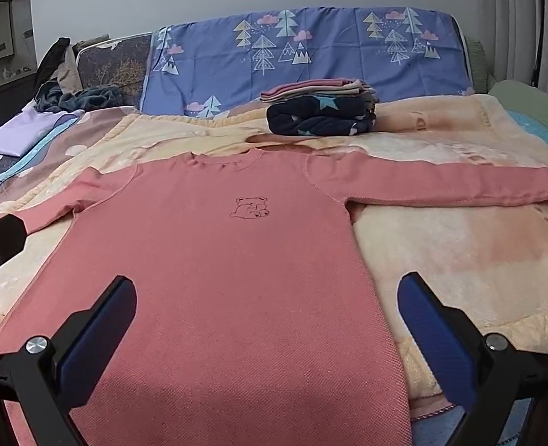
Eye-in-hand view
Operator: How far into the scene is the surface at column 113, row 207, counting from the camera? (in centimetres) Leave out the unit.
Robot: 41.9
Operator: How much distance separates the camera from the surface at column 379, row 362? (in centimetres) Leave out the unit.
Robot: 21.0
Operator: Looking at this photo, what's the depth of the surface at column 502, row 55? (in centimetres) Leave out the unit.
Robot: 112.3
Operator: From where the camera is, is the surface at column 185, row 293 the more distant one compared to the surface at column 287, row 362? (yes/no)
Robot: Yes.
